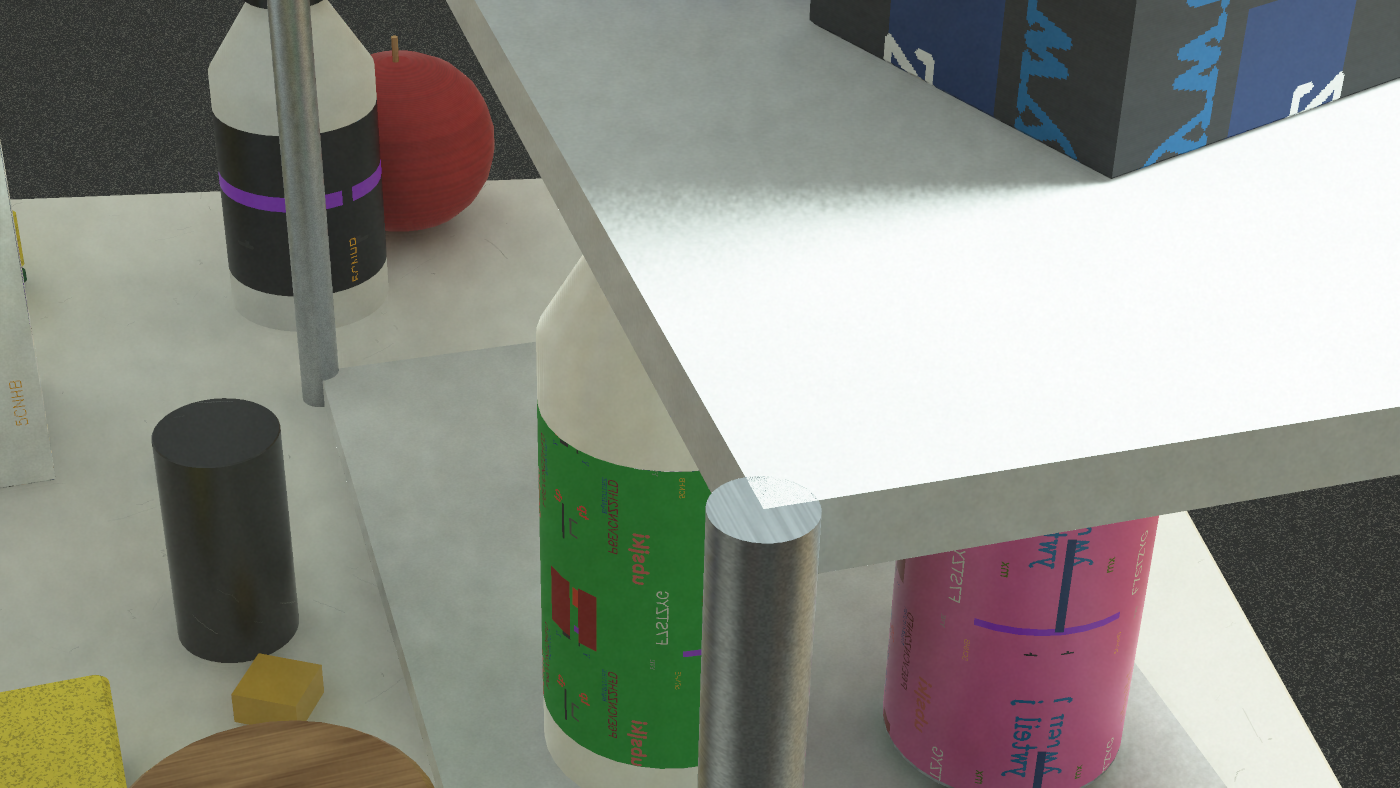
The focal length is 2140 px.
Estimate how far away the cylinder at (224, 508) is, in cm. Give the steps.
Actual size ≈ 7.8 cm
Edge pixels: (211, 399), (244, 661)
Size in the image = sqrt((244 - 211)^2 + (661 - 399)^2) = 264 px
Distance from the camera = focal length * actual size / size in the image = 2140 * 7.8 / 264 = 63.2 cm
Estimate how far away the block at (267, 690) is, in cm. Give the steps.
Actual size ≈ 2.3 cm
Edge pixels: (237, 685), (318, 700)
Size in the image = sqrt((318 - 237)^2 + (700 - 685)^2) = 82 px
Distance from the camera = focal length * actual size / size in the image = 2140 * 2.3 / 82 = 60.0 cm
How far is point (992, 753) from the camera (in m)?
0.560
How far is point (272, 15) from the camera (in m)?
0.674
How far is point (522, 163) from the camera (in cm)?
240.4
